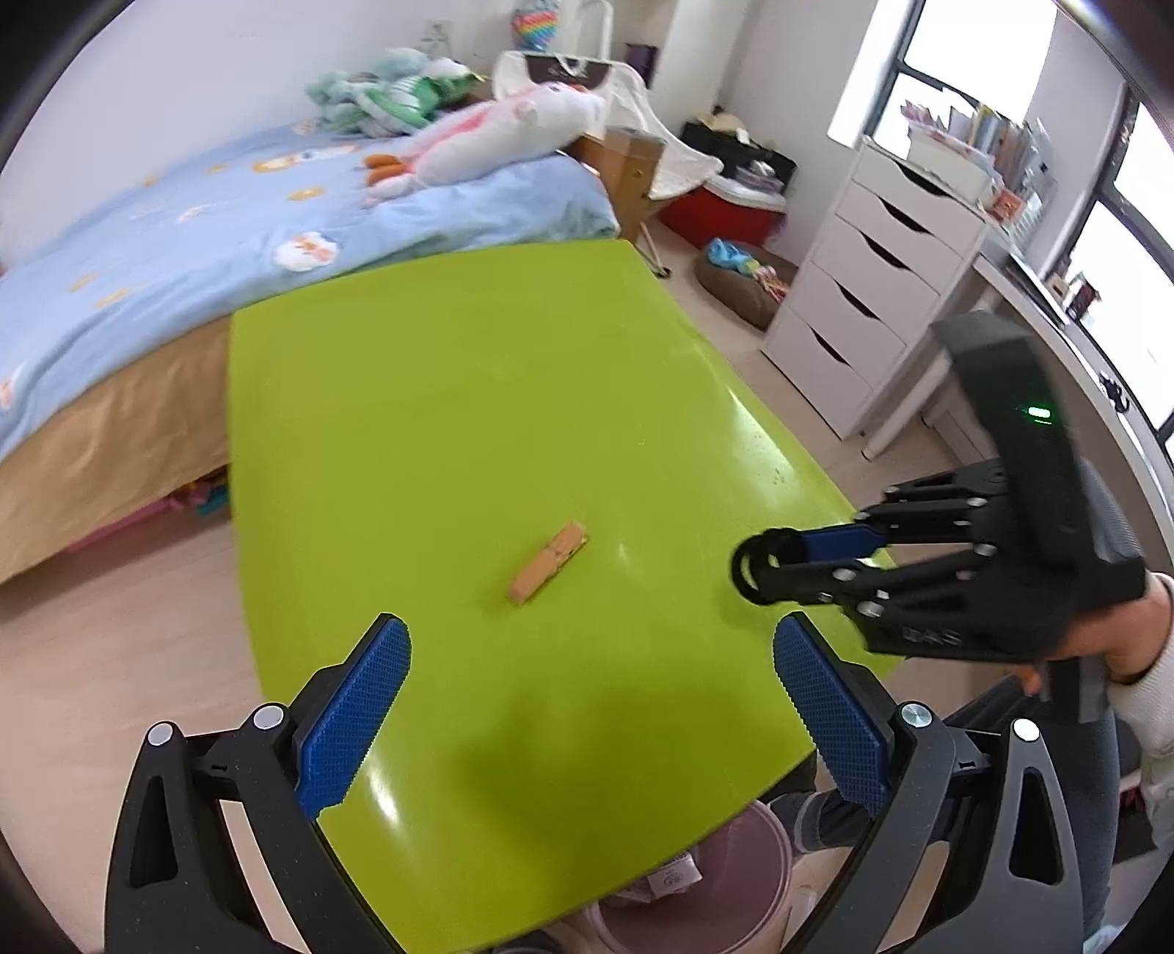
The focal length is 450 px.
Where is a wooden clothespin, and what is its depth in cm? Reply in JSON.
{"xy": [536, 575], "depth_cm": 25.2}
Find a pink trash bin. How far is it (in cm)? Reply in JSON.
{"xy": [722, 874], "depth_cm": 39.7}
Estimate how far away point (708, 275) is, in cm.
129.9
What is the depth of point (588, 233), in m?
0.53
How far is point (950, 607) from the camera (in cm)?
11.9
